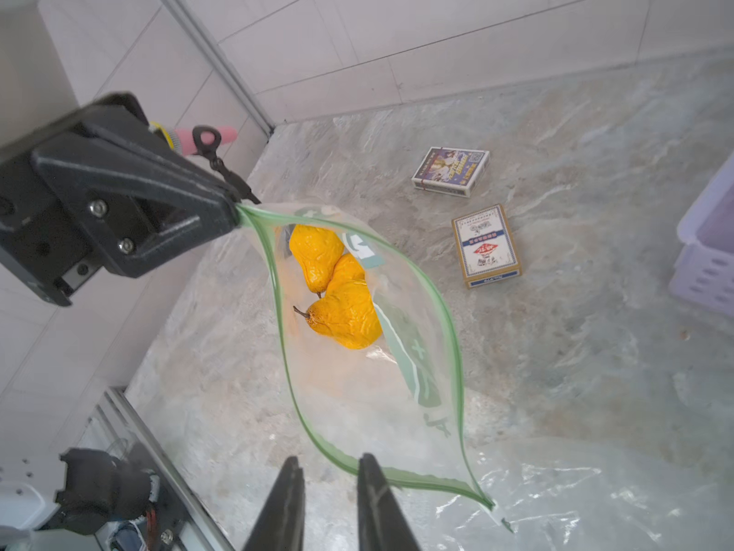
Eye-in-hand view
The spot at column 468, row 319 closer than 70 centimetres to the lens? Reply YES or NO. YES.
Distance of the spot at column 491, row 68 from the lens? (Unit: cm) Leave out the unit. 52.6
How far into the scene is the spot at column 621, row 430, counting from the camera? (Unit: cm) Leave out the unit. 28.3
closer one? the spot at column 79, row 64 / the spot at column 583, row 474 spot at column 583, row 474
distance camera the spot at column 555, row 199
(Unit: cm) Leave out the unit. 40.1
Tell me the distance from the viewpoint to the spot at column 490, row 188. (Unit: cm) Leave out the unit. 44.6
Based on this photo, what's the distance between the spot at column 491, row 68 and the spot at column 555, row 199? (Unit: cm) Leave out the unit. 25.3
